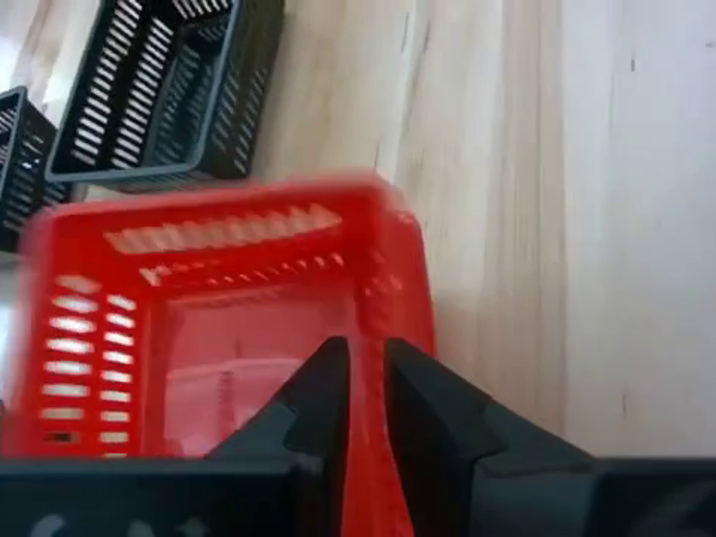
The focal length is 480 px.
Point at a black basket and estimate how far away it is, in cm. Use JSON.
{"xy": [166, 102], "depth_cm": 31.8}
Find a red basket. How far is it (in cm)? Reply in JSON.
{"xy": [193, 288], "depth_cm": 21.1}
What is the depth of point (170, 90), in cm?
32.0
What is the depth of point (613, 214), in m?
0.19
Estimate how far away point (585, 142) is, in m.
0.20
